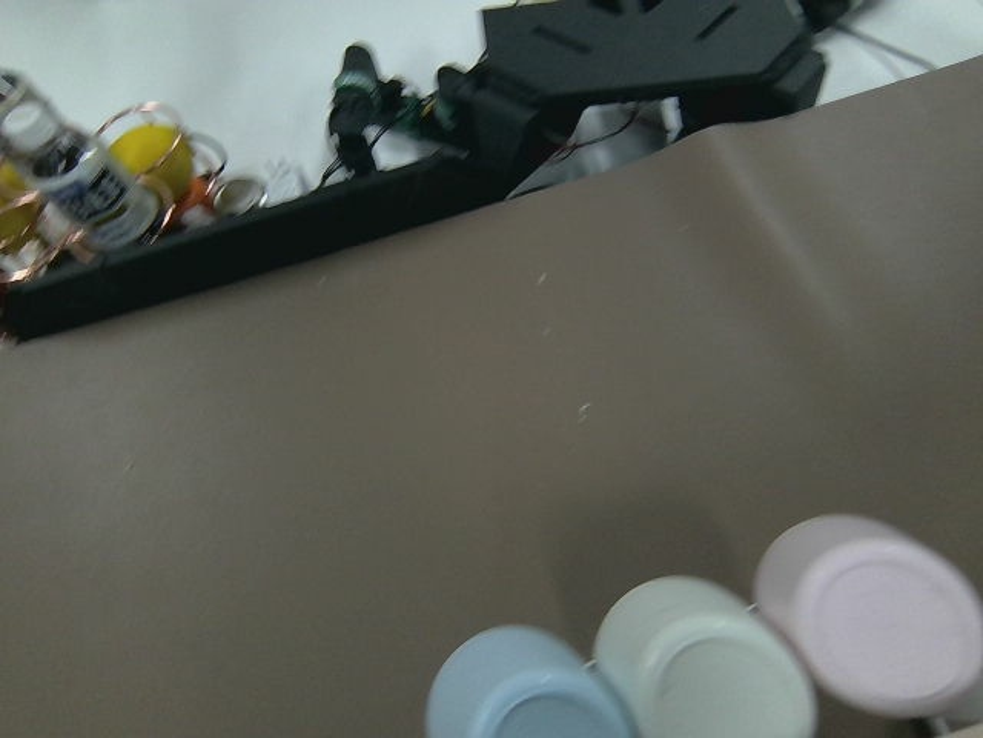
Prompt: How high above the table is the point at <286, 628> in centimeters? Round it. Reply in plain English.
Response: Relative to the table, the height of the point at <286, 628> is 0 cm.

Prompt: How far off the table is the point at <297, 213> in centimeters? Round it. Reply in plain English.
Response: Measured up from the table, the point at <297, 213> is at 3 cm.

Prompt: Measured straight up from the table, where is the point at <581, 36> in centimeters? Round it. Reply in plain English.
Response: The point at <581, 36> is 3 cm above the table.

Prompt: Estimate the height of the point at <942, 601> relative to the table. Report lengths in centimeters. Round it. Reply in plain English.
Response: Measured up from the table, the point at <942, 601> is at 16 cm.

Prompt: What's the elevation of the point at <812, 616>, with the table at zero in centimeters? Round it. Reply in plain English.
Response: Relative to the table, the height of the point at <812, 616> is 15 cm.

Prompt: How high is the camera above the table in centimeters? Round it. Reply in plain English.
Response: The lens's height over the table is 42 cm.

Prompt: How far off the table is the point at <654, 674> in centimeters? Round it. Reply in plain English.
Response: Measured up from the table, the point at <654, 674> is at 16 cm.

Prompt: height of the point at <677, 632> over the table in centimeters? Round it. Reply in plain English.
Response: The point at <677, 632> is 16 cm above the table.

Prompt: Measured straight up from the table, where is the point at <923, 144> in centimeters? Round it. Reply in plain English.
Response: Relative to the table, the height of the point at <923, 144> is 0 cm.

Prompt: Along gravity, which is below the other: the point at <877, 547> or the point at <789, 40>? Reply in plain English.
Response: The one that's lower is the point at <789, 40>.

